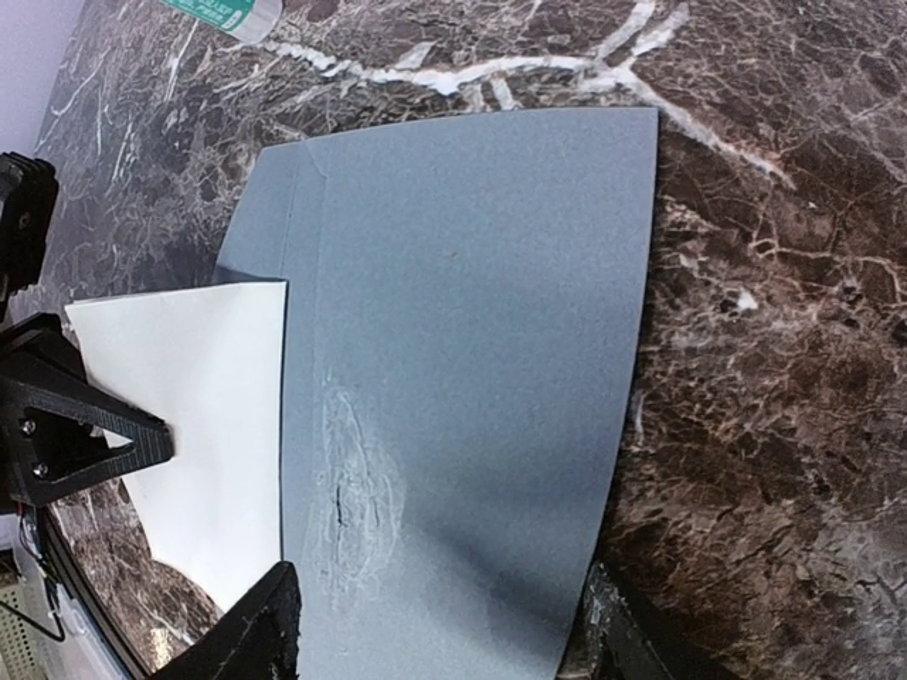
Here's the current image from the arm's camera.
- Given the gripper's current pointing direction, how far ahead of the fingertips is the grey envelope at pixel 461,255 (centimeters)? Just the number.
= 4.8
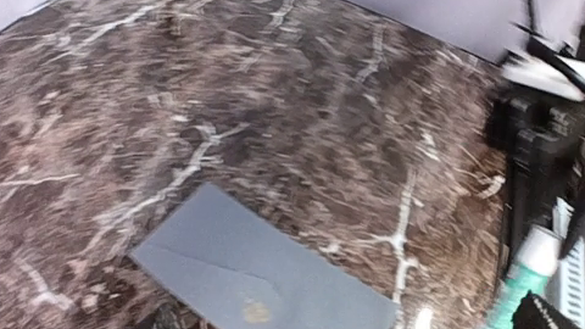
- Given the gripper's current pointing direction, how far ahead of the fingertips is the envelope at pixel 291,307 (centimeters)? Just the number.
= 16.1
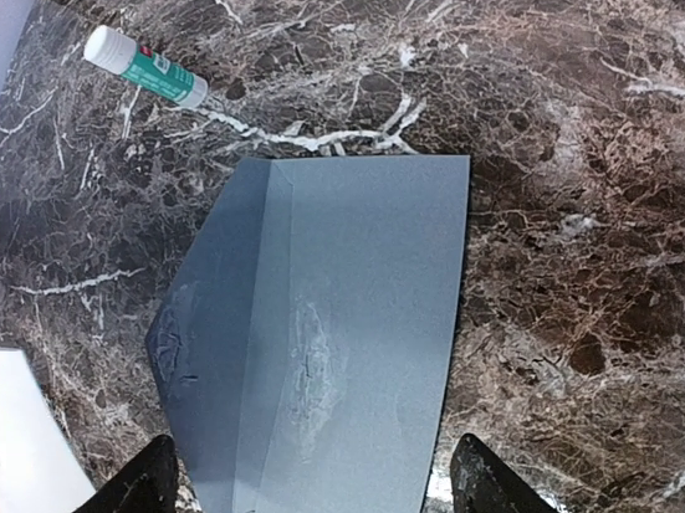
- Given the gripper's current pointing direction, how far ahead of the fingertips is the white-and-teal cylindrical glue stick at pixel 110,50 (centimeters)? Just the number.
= 17.2
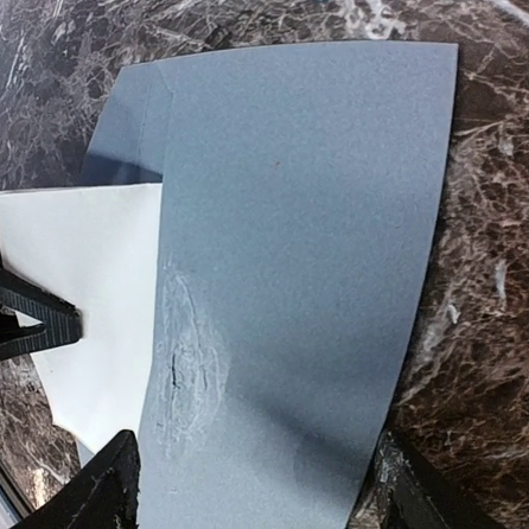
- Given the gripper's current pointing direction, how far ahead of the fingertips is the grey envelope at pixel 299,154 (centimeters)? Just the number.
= 4.6
